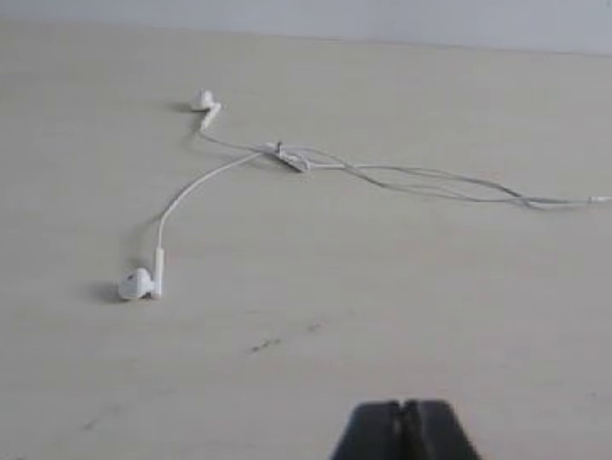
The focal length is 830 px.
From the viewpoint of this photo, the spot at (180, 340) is 15.3 in away.
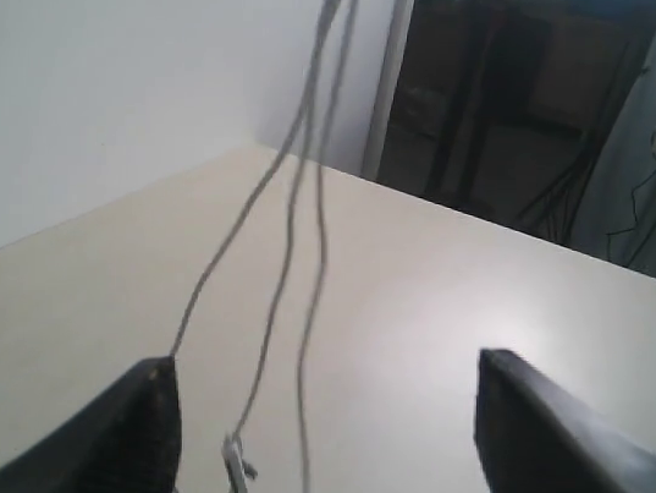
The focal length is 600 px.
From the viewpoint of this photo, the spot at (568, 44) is 94.4 in away.
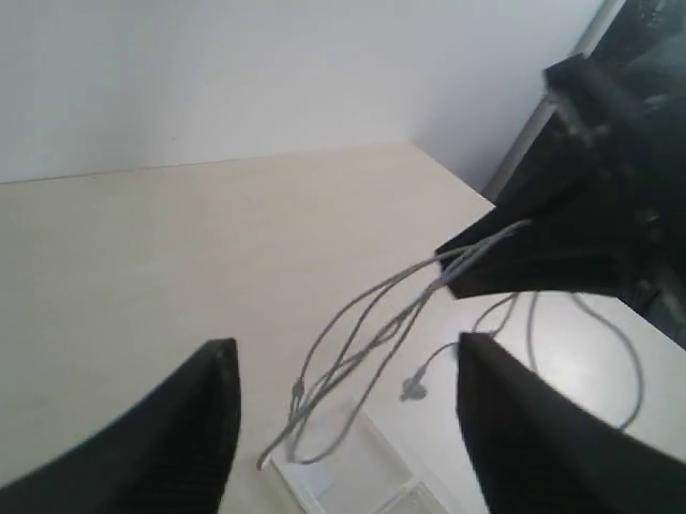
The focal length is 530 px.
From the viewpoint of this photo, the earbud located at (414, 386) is 21.7 in away.
